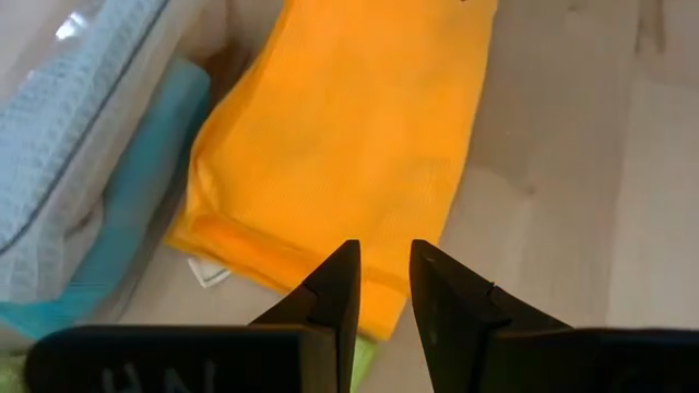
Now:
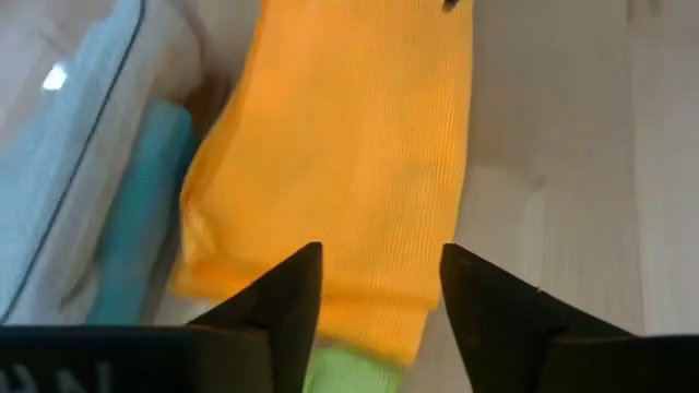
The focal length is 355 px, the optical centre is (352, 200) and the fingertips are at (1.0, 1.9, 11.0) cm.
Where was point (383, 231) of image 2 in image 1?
[379, 215]
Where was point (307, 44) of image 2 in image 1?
[331, 30]
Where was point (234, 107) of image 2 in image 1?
[250, 80]
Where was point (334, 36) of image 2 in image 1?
[358, 27]
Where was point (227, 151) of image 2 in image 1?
[239, 118]
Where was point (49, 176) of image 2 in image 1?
[71, 113]
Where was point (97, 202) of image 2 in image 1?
[112, 145]
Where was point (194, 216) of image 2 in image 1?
[203, 173]
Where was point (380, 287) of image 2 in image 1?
[368, 265]
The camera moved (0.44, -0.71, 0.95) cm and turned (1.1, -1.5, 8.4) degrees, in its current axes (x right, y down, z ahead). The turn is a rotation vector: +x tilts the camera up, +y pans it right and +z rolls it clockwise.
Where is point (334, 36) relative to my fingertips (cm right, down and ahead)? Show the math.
Same point in image 1: (358, 27)
Lens distortion: small
Corrected for the turn = (358, 27) rotated by (-1.1, 1.5, -8.4) degrees = (343, 36)
Shift in x = 343 - 334 = 9 px, too small to triangulate
Estimated depth ≈ 22.2 cm
Right of the camera = (x - centre x) * depth / focal length = (334 - 352) * 22.2 / 355 = -1.1 cm
Down from the camera = (y - centre y) * depth / focal length = (36 - 200) * 22.2 / 355 = -10.3 cm
From the fingertips = (right, down, depth) - fingertips = (-1.1, -10.3, 22.2) - (1.0, 1.9, 11.0) = (-2.1, -12.2, 11.2) cm
Would the fingertips close on that exact spot? no
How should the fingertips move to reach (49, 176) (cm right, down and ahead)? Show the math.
Same point in image 1: (71, 113)
Lens distortion: small
Corrected for the turn = (71, 113) rotated by (-1.1, 1.5, -8.4) degrees = (78, 162)
Shift in x = 78 - 49 = 29 px
Pixels from centre = 78 - 352 = -274 px
Depth = (focal length * move right - pixels from centre * move ahead) / shift = (355 * 0.44 - (-274) * 0.95) / 29 = (156.2 - (-260.3)) / 29 = 416.5 / 29 = 14.4 cm
Right of the camera ≈ -12.5 cm
Down from the camera ≈ -1.0 cm
From the fingertips = (right, down, depth) - fingertips = (-12.5, -1.0, 14.4) - (1.0, 1.9, 11.0) = (-13.5, -2.9, 3.4) cm
Would the fingertips close on that exact spot? no
